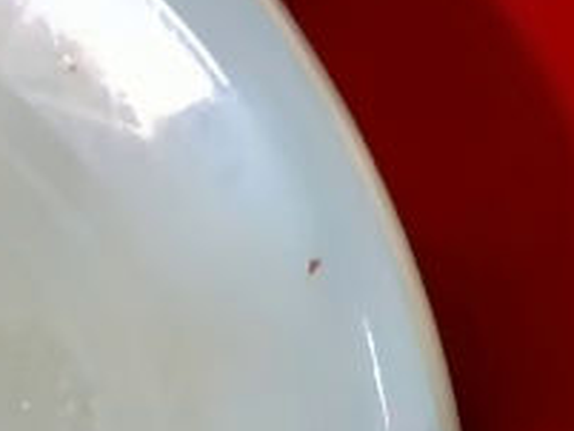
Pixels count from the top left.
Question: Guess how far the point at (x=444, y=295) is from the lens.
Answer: about 10 cm

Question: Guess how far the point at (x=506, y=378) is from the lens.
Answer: about 10 cm

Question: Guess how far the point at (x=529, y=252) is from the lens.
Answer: about 9 cm

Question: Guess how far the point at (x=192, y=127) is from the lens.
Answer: about 10 cm

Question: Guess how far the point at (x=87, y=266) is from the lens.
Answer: about 12 cm

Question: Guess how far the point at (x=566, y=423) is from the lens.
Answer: about 10 cm

